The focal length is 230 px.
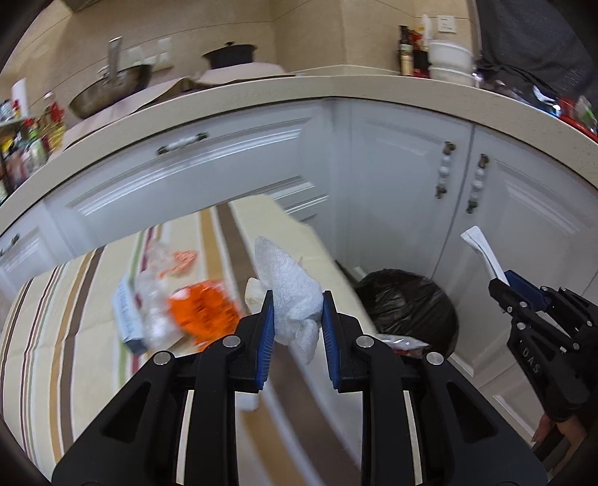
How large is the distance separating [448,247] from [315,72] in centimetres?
74.1

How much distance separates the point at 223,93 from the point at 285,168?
0.271 m

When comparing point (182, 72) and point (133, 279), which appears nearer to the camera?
point (133, 279)

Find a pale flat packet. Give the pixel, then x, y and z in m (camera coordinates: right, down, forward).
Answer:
(127, 317), at (-0.189, 0.083, 0.191)

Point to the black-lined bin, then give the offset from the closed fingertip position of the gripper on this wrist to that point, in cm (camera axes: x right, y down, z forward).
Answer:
(411,306), offset (27.7, 12.6, 37.9)

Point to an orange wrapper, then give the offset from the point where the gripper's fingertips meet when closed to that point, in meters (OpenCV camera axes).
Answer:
[203,312], offset (-0.082, 0.025, 0.047)

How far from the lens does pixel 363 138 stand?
1.783 ft

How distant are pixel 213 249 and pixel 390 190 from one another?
0.440 meters

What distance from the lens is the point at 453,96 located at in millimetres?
266

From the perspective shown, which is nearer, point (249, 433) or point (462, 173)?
point (249, 433)

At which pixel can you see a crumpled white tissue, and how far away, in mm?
(287, 284), 115 mm

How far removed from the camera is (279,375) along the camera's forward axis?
0.549 ft

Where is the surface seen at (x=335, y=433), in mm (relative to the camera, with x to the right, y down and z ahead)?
(26, 140, 124)

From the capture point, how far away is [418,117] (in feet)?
1.230

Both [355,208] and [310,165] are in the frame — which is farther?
[355,208]

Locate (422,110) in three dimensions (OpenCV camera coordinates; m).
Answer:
(0.243, -0.260, 0.357)

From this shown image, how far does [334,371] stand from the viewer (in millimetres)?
71

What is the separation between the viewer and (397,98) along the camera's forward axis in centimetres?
37.2

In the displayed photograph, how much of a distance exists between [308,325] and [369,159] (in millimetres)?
547

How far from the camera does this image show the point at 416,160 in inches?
17.00

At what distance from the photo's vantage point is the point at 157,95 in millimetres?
365
